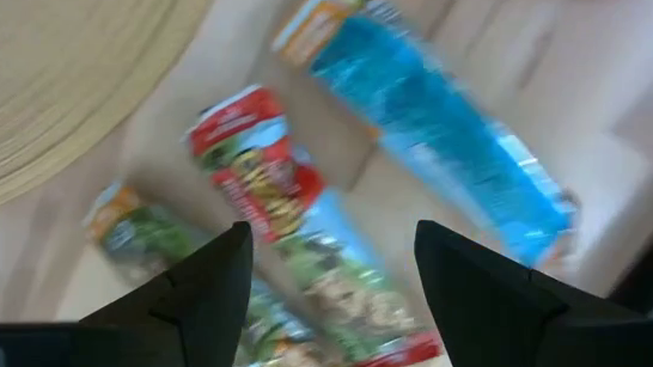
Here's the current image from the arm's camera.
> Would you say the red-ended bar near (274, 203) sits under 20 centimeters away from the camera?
Yes.
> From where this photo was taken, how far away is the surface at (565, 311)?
0.064 meters.
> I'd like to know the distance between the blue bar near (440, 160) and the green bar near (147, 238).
0.104 meters.
